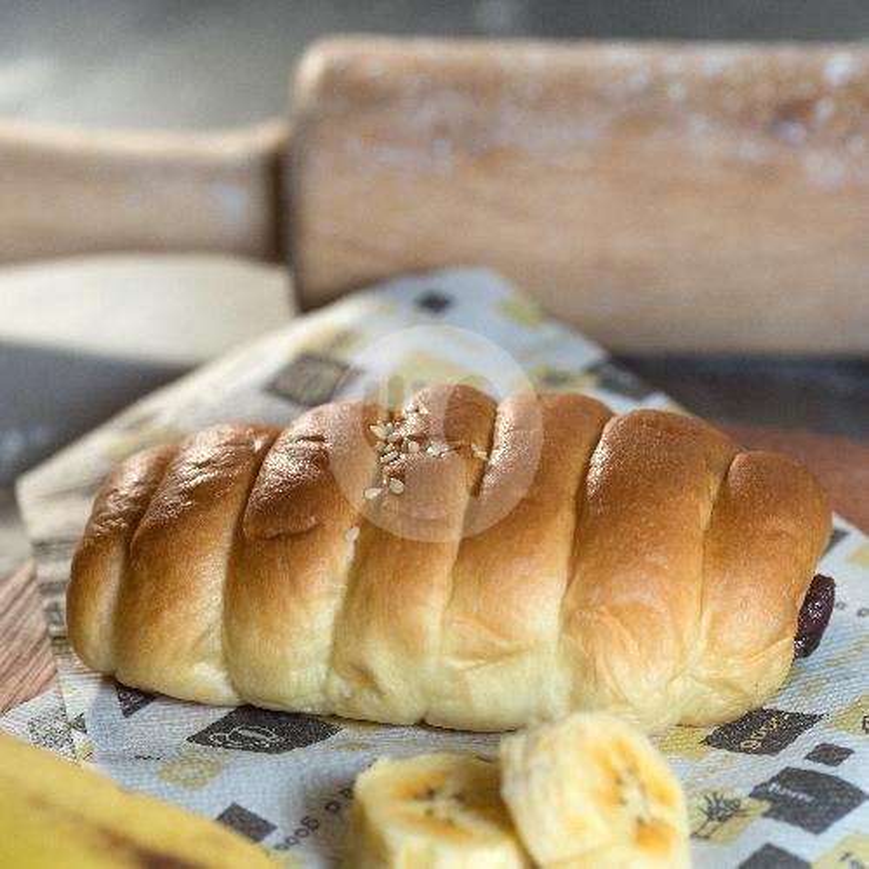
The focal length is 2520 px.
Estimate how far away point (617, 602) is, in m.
0.446
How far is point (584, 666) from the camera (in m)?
0.447
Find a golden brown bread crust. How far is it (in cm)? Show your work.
Pixel: (454, 563)
Endpoints: (73, 569), (814, 563)
Size in the image = sqrt((814 - 73)**2 + (569 - 563)**2) = 741 px
Physical size ~ 13.5 cm
Distance = focal length * physical size / size in the image = 2520 * 13.5 / 741 = 45.9 cm
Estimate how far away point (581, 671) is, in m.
0.448
